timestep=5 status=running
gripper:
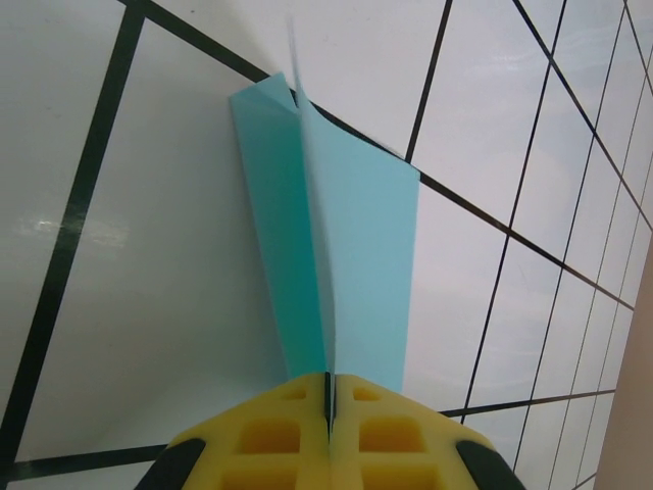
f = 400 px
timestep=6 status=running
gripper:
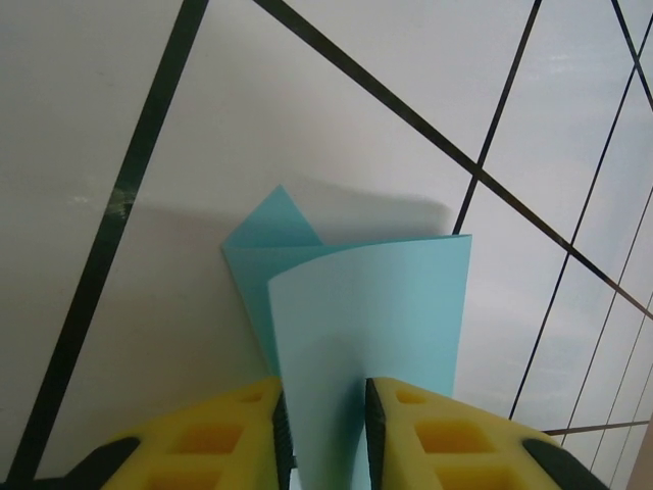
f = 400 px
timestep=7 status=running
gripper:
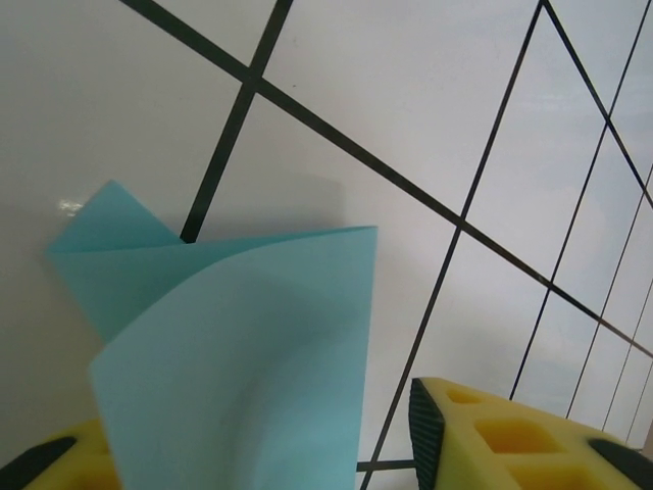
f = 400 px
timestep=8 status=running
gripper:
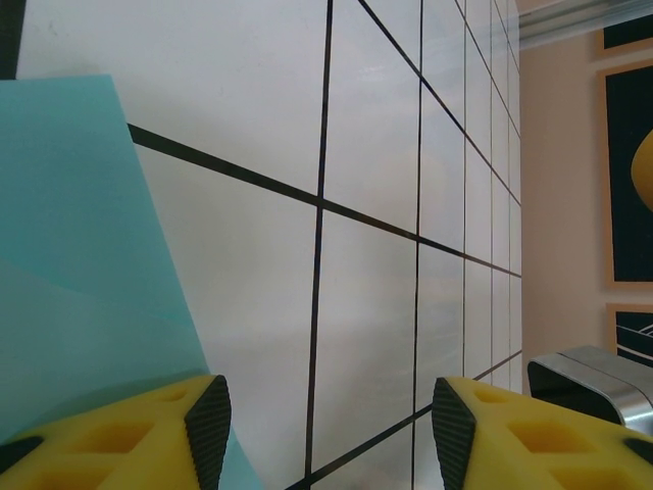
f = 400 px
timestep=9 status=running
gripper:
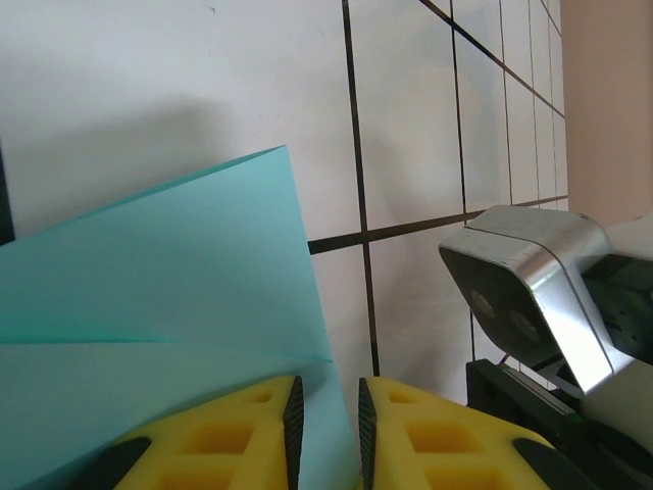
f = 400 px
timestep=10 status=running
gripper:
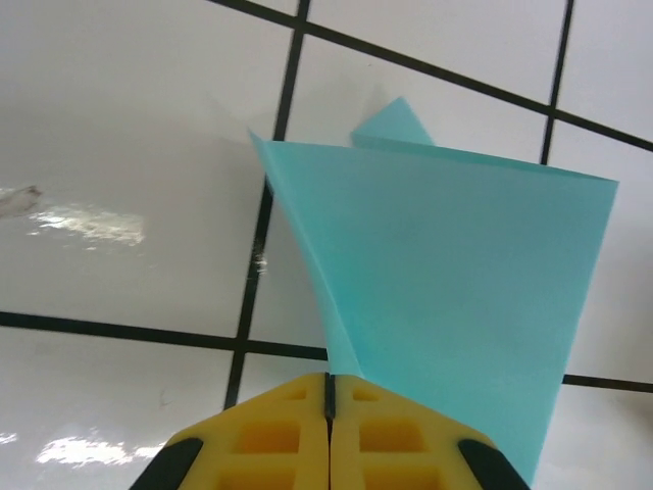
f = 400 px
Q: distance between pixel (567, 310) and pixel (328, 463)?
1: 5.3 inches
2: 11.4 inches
1: 5.3 inches
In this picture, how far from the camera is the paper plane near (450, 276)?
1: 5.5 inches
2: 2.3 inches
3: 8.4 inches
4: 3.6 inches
1: 5.5 inches
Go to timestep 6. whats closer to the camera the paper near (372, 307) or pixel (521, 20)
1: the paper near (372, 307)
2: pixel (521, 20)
1: the paper near (372, 307)
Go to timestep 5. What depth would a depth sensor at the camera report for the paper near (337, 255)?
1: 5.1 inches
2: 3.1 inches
1: 5.1 inches
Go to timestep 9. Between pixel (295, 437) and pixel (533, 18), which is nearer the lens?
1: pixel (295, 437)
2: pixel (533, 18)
1: pixel (295, 437)
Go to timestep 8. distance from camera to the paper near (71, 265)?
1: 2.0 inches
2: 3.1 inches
2: 3.1 inches
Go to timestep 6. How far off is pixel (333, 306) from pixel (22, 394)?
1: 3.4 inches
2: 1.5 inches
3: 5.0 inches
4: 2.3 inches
4: 2.3 inches
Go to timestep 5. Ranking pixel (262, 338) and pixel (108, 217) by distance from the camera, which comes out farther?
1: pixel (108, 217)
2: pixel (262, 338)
2: pixel (262, 338)
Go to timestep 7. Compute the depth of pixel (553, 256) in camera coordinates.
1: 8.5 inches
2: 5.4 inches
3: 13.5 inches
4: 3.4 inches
1: 8.5 inches
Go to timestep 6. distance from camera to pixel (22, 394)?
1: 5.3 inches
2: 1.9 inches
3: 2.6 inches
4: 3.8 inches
3: 2.6 inches
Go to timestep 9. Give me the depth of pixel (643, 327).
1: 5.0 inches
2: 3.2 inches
2: 3.2 inches
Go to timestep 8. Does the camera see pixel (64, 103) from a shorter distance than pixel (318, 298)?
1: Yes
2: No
1: Yes
